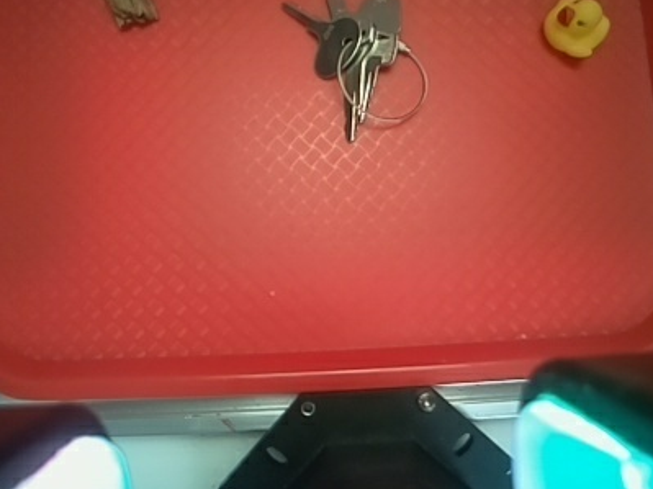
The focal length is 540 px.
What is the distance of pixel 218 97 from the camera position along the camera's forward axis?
0.290m

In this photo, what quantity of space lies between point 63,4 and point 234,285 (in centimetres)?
18.5

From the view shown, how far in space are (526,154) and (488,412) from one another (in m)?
0.140

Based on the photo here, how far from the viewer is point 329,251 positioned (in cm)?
28.5

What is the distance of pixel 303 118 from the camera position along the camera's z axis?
0.290 metres

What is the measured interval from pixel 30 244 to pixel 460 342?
0.234m

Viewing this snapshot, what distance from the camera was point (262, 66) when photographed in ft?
0.958

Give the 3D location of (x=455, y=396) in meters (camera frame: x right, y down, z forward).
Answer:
(0.068, 0.081, 0.284)

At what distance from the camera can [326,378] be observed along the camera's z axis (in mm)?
268

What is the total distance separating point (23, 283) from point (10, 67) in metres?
0.120

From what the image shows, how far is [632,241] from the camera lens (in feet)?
0.940

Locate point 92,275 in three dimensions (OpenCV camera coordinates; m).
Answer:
(-0.124, 0.016, 0.283)

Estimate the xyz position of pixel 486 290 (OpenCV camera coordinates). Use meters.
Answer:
(0.085, 0.024, 0.285)

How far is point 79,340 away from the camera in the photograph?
0.281m

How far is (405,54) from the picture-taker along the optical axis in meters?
0.293

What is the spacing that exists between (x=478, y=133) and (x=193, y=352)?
191 millimetres

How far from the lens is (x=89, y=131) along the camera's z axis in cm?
28.8
